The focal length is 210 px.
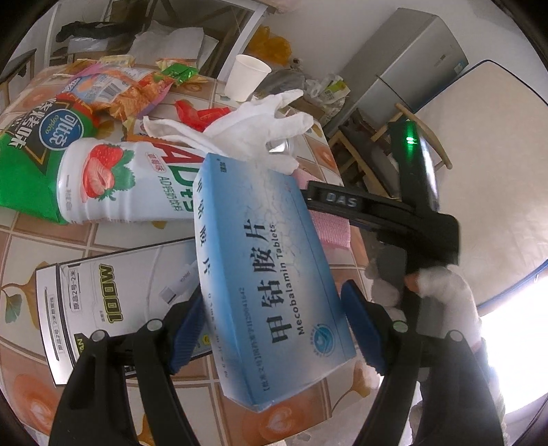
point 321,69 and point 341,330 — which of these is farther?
point 321,69

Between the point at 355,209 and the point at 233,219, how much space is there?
8.5 centimetres

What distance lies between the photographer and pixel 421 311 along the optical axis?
0.115 metres

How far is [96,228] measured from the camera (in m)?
0.126

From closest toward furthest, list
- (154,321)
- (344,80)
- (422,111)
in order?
1. (154,321)
2. (422,111)
3. (344,80)

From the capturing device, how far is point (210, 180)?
0.343 ft

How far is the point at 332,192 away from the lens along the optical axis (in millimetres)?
148

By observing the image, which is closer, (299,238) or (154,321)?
(154,321)

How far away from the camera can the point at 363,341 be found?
0.078m

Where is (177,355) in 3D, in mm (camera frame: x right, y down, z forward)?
(-37, 51, 64)

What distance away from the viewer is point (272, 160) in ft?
0.629

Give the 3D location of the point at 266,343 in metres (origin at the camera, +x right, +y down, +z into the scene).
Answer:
(-0.003, 0.049, 0.076)

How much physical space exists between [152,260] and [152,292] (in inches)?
0.79

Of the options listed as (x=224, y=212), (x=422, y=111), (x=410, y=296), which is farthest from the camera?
(x=422, y=111)

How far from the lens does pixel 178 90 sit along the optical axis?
28.5 cm

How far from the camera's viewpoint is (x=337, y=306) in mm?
106

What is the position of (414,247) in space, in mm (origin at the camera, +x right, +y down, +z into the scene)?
(94, 16, 119)

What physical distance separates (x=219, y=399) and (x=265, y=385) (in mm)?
81

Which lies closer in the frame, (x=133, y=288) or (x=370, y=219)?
(x=133, y=288)

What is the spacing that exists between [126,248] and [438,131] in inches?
67.27

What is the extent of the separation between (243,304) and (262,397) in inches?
1.59

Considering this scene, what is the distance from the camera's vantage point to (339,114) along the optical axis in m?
1.503

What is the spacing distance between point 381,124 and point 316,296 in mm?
1876
